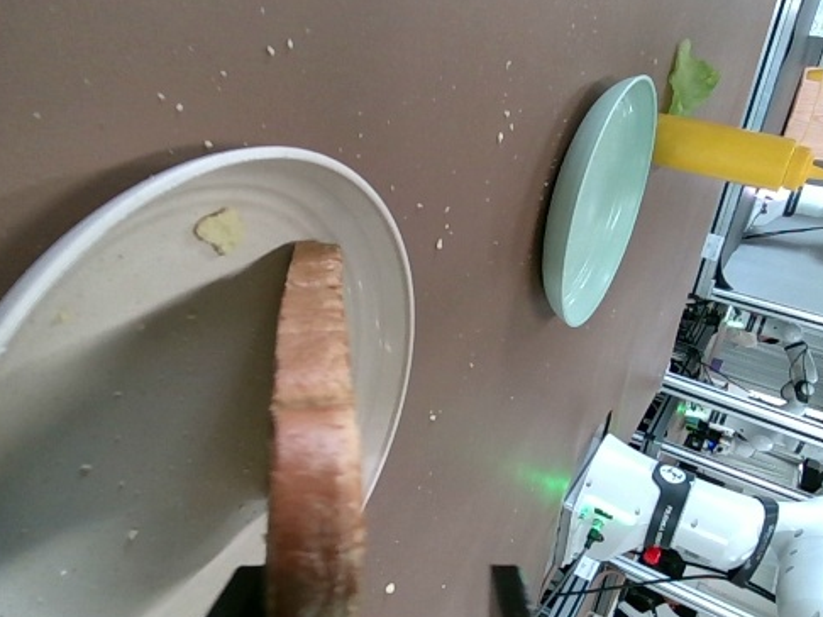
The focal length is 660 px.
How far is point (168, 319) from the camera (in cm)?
19.3
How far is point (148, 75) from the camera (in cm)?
17.2
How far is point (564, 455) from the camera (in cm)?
82.4
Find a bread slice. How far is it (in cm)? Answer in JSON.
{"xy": [315, 494], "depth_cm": 13.8}
